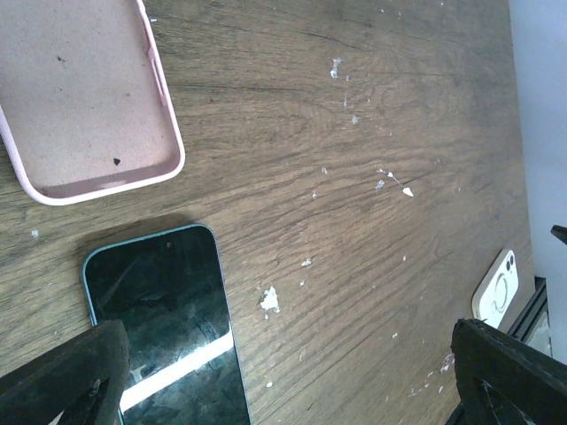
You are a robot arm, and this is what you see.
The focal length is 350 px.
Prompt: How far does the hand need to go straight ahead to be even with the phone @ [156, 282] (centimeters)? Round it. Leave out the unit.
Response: 8

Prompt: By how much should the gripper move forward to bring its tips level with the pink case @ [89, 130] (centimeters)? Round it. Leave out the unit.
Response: 10

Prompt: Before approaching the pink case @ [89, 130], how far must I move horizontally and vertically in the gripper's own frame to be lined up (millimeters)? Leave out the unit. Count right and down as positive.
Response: (-97, -38)

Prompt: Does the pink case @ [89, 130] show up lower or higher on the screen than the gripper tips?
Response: higher

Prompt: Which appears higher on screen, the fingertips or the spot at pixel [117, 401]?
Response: the fingertips

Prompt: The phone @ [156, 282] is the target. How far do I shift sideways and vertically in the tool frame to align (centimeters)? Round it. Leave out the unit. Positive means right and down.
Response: (-7, 4)

